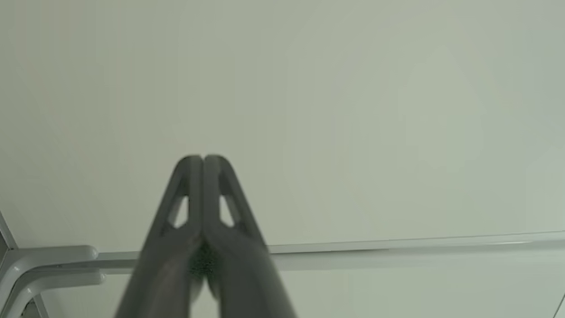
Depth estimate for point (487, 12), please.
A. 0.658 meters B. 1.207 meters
A
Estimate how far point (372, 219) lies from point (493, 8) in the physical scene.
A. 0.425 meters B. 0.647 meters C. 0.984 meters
A
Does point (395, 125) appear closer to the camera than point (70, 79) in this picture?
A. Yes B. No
B
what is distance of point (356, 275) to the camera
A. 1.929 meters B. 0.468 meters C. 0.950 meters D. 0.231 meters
C
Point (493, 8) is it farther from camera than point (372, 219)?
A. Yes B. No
B
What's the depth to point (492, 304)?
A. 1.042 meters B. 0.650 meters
A
